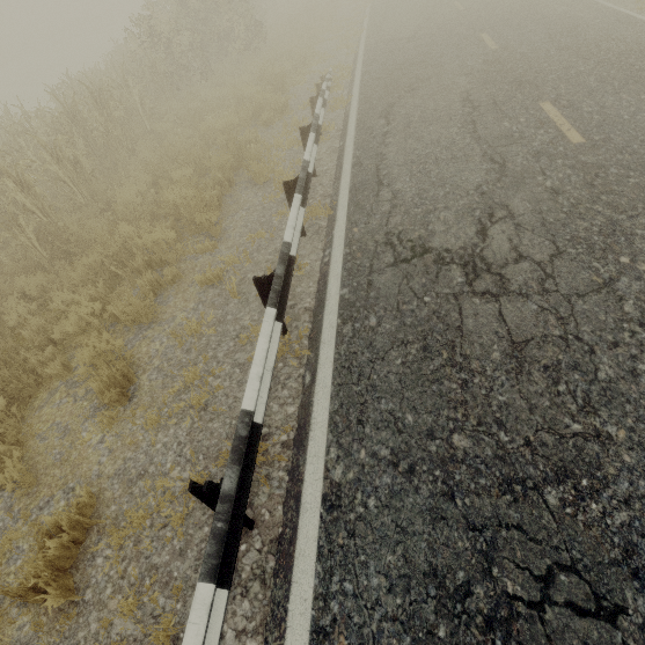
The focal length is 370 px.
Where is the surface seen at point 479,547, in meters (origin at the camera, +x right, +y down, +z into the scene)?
(1.06, 1.50, 2.59)

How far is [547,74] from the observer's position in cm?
759

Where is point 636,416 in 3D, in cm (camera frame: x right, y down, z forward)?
(239, 71, 290)

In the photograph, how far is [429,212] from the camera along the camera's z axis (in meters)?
5.23

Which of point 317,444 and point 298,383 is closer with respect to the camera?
point 317,444

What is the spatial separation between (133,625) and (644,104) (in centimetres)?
943

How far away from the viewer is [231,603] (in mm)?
2823

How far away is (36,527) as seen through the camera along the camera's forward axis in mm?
3141

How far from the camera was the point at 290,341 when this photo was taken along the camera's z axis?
4.41 m

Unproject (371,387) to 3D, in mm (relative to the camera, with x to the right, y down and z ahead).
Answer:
(463, 613, 3598)

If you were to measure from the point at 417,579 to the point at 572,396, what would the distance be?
1871 millimetres

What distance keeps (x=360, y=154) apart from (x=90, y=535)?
6911mm

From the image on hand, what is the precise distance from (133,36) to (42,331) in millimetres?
12863

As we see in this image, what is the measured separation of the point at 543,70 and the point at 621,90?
1938 millimetres

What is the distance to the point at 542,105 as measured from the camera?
21.8 feet

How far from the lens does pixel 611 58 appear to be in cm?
757

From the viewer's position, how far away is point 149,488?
3.56 metres

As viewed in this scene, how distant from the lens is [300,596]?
105 inches

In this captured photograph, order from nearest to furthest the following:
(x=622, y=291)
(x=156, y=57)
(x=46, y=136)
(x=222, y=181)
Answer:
(x=622, y=291), (x=222, y=181), (x=46, y=136), (x=156, y=57)

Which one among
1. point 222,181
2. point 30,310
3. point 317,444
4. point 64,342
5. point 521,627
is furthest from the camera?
point 222,181

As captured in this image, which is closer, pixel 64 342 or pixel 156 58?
pixel 64 342

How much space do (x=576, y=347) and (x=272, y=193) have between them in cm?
559

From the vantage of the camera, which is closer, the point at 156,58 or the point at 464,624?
the point at 464,624
